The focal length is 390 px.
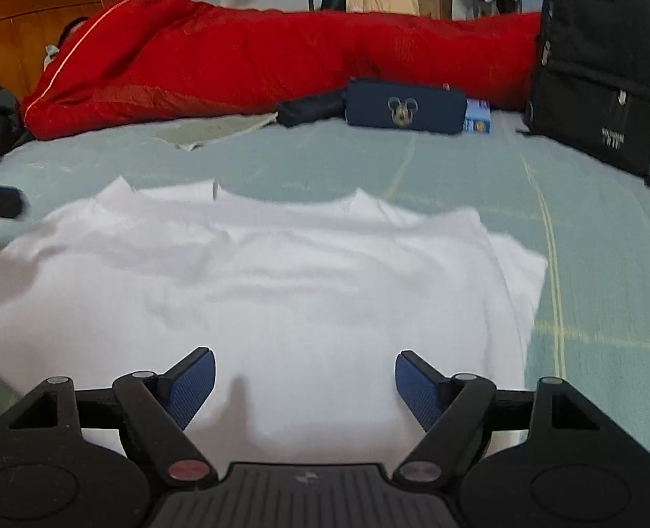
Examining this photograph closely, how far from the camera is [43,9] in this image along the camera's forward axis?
3.177 ft

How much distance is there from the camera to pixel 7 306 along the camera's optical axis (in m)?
0.237

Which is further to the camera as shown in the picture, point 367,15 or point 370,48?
point 367,15

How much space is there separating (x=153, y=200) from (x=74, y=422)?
33.9cm

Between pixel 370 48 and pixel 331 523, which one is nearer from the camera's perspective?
pixel 331 523

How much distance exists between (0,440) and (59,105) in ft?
3.499

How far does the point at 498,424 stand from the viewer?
0.085 meters

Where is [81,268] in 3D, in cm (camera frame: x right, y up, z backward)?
(-18.9, -0.3, -26.5)

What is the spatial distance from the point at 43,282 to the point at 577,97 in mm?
771

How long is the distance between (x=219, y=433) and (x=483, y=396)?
0.391ft

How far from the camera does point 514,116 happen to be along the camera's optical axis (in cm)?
70.1

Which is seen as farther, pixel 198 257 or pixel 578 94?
pixel 578 94

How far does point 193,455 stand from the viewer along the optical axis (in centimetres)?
6.1

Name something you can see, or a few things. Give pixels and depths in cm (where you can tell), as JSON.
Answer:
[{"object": "navy pouch", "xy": [404, 112], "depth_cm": 59.4}, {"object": "dark case", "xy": [309, 112], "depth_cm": 64.3}, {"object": "white T-shirt", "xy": [246, 289], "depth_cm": 23.9}, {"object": "black backpack", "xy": [621, 67]}, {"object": "red quilt", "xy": [267, 56], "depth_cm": 75.0}]

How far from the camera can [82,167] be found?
21.70 inches

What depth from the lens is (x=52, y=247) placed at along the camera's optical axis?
298 mm

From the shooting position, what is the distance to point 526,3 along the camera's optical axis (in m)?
1.314

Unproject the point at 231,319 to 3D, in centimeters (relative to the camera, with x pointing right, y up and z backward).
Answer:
(-5.2, -3.1, -21.5)
